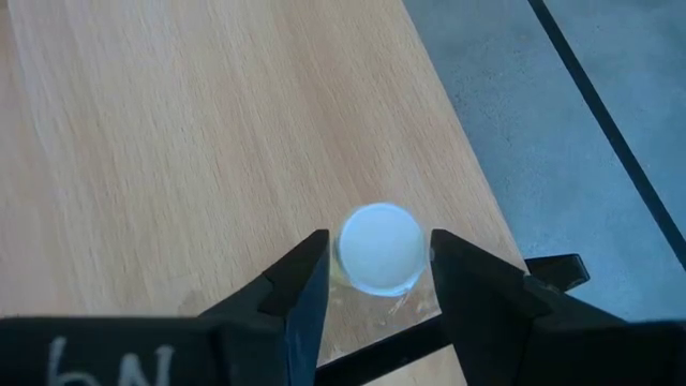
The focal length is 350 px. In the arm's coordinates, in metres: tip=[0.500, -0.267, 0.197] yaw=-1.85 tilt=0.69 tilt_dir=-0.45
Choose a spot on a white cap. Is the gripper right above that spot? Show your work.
White cap: pixel (379, 242)
Going straight down, the gripper lands at: (376, 249)
Gap right in the image ≈ -0.001 m
Gap up in the image ≈ 0.000 m
Image right, in the arm's axes = (cos(yaw), sin(yaw)) = (cos(-1.85), sin(-1.85)) = (-0.276, -0.961)
Image up, in the arm's axes = (-sin(yaw), cos(yaw)) = (0.961, -0.276)
Move = gap right * image right + gap up * image up = -0.001 * (-0.276, -0.961) + 0.000 * (0.961, -0.276) = (0.000, 0.001) m
New position = tip + move = (0.500, -0.267) + (0.000, 0.001) = (0.500, -0.266) m
Distance to move = sqrt(0.000^2 + 0.001^2) = 0.001 m
Lined up (within 0.02 m)? 0.001 < 0.02, so yes
